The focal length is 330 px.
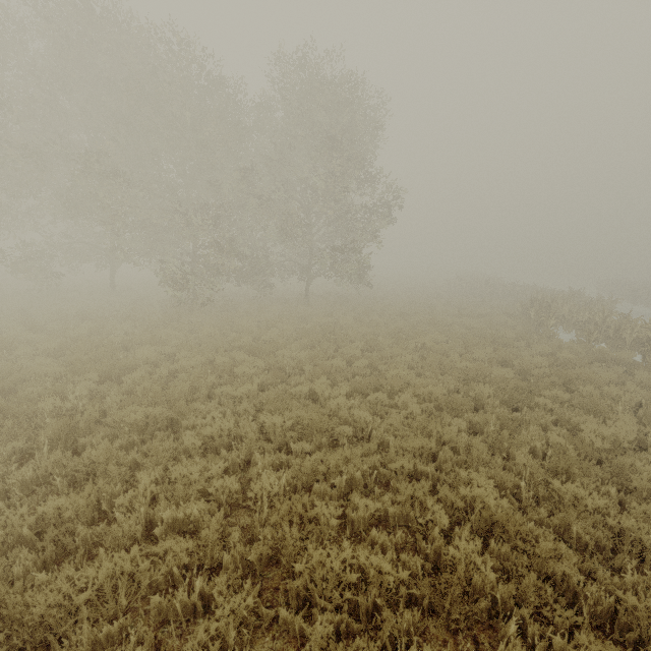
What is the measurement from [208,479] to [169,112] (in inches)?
738

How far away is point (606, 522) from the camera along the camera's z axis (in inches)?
193

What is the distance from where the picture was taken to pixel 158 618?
3432 millimetres

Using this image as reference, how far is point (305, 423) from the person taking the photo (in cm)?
665

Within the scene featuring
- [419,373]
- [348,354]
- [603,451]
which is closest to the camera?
[603,451]

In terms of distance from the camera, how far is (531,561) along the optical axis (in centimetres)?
421

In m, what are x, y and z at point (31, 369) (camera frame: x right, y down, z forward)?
(-7.88, 1.18, 8.71)

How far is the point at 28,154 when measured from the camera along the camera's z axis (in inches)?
617

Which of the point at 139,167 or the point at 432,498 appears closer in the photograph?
the point at 432,498

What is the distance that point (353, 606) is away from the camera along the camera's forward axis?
3633 mm

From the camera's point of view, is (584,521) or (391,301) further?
(391,301)

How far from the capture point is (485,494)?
15.1 ft

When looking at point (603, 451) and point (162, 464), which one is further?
point (603, 451)

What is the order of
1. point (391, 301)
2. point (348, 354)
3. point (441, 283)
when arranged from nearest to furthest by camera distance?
point (348, 354), point (391, 301), point (441, 283)

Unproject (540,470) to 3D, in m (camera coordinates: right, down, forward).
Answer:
(3.59, 2.42, 5.44)

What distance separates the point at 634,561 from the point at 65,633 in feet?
21.6

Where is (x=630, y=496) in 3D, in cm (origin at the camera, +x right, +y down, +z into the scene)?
(476, 268, 508)

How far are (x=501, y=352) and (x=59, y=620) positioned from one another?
41.3 ft

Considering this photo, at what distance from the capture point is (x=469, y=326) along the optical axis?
16578 millimetres

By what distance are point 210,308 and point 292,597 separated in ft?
55.3

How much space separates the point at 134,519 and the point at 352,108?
1965cm

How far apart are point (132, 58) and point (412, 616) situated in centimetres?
2322

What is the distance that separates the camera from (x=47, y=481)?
5367mm
